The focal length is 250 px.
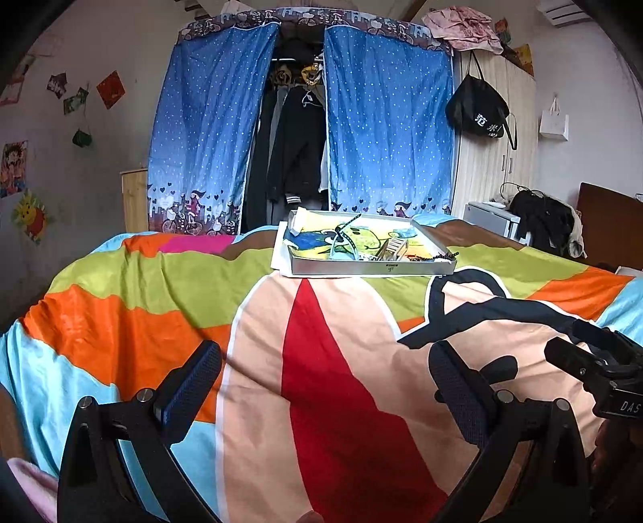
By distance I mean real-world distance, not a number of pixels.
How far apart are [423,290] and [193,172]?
3.906ft

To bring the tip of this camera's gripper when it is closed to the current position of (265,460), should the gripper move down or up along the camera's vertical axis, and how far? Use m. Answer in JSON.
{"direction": "down", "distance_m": 0.146}

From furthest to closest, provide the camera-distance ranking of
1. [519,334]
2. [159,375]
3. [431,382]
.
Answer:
[519,334]
[431,382]
[159,375]

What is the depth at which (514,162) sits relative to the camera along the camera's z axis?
3.493 feet

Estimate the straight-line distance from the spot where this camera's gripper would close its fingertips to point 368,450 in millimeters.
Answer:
157

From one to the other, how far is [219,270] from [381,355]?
0.341 meters

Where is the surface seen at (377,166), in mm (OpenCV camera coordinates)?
(266, -509, 1110)

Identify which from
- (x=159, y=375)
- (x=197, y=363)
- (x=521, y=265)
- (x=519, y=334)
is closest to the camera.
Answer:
(x=197, y=363)

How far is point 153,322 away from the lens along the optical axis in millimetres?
326

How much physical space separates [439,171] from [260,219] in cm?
94.0

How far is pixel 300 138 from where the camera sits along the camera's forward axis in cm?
106.0

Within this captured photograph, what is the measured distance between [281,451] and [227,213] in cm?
112.9

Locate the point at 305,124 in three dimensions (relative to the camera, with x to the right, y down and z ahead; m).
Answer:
(-0.085, -0.713, 1.052)

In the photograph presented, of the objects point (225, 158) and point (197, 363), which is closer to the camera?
point (197, 363)

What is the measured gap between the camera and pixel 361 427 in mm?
217

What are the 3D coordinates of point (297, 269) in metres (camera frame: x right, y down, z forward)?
(-0.045, -0.002, 0.430)

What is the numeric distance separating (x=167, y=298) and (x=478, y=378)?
456 millimetres

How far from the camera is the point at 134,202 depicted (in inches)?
49.11

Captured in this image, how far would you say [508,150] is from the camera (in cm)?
103.8

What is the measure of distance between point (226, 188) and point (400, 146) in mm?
879

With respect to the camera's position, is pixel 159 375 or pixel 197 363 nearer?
pixel 197 363

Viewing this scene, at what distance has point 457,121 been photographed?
3.132 feet

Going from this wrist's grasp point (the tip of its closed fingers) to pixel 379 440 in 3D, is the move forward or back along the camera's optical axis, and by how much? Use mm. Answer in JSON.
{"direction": "forward", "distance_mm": 70}

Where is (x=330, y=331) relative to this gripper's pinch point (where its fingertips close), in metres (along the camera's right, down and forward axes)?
(0.013, 0.061, 0.256)

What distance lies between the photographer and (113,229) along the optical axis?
1716 millimetres

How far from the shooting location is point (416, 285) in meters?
0.444

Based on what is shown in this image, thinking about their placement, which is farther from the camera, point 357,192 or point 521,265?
point 357,192
